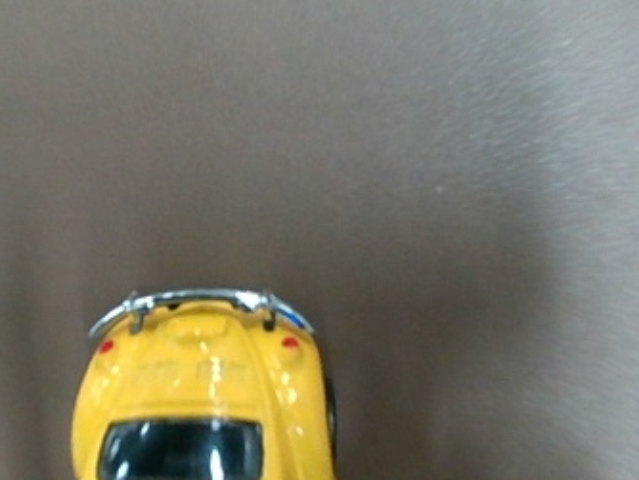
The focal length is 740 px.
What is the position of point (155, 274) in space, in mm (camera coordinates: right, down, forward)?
(-32, 7, 141)

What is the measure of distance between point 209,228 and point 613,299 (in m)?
0.073

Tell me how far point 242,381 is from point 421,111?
5.7 centimetres

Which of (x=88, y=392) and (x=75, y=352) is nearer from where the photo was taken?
(x=88, y=392)

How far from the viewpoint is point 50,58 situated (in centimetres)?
14.1

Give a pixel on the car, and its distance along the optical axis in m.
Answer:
(194, 473), 0.113 m

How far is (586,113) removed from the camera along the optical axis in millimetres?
132

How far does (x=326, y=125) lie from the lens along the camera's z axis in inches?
5.38

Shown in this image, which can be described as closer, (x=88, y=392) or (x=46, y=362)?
(x=88, y=392)

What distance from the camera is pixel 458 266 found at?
0.445 ft

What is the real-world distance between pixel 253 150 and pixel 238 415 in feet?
0.163

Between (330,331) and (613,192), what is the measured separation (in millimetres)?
55

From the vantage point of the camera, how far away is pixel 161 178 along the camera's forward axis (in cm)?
14.0

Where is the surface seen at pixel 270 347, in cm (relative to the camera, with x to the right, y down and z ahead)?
(-0.8, 1.8, 12.5)

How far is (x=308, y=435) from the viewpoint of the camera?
12.4 cm

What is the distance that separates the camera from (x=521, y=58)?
5.23 inches

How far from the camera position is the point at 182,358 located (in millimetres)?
120
